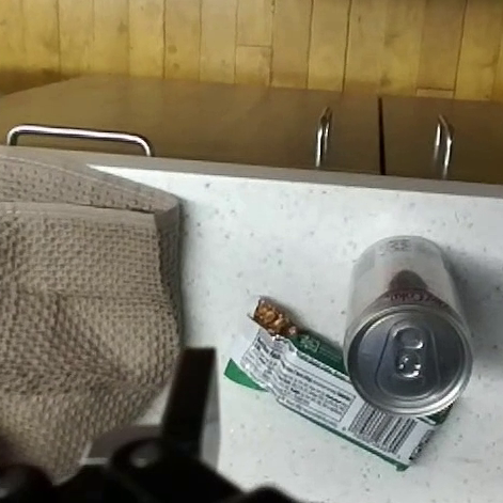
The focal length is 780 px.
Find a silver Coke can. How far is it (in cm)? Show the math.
Position in the image: (409, 349)
Edges: (346, 332), (464, 320)
Span in the image = √((464 - 346)² + (332 - 320)²) = 119 px
Real span ≈ 5.3 cm
Depth = focal length · real span / span in the image = 780 · 5.3 / 119 = 34.7 cm
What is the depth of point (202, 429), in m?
0.13
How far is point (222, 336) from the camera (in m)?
0.46
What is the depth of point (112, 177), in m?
0.44
